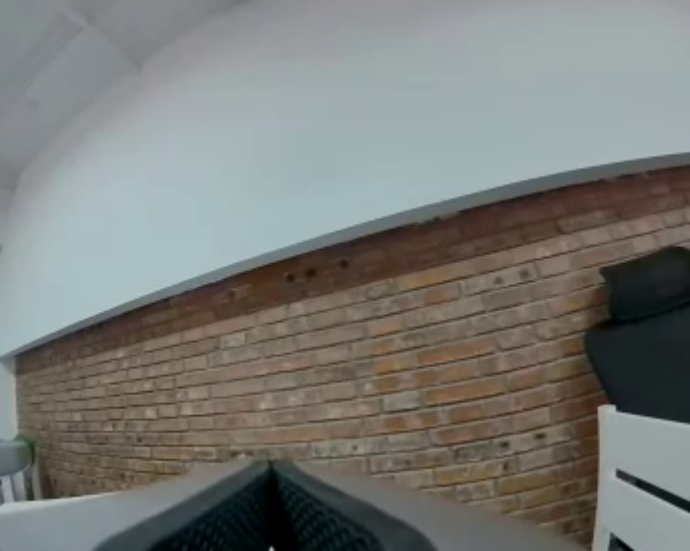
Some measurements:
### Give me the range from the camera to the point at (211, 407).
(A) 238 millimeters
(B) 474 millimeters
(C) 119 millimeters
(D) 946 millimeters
(D) 946 millimeters

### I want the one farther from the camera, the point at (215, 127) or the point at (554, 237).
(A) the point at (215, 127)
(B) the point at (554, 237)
(A) the point at (215, 127)

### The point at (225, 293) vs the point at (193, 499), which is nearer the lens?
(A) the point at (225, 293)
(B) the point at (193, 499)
(B) the point at (193, 499)

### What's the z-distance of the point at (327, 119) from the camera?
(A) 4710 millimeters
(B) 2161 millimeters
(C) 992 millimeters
(C) 992 millimeters

